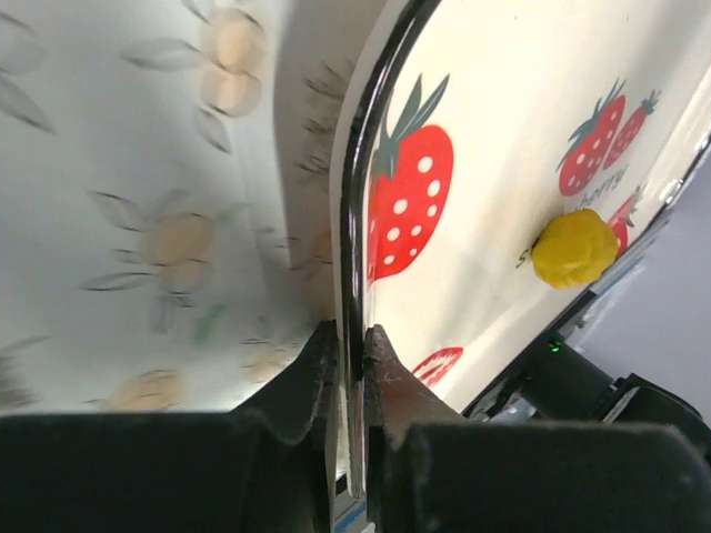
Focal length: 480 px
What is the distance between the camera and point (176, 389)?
About 11.5 cm.
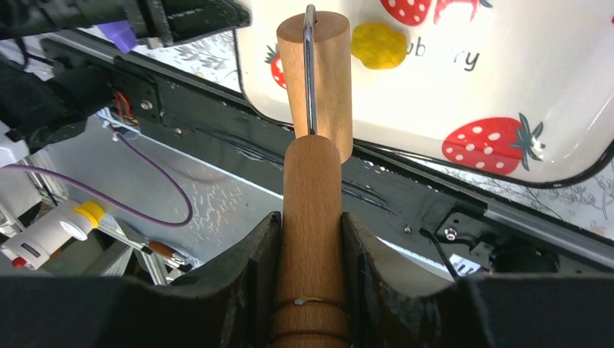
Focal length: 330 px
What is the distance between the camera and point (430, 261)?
About 44.6 cm.
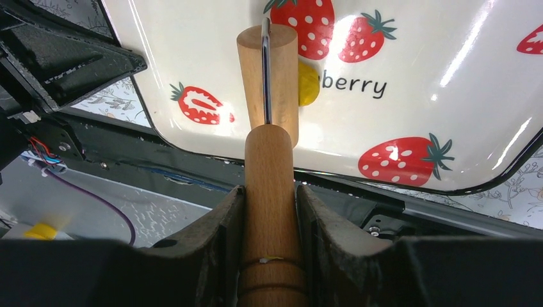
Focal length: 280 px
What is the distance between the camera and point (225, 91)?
About 26.6 cm.
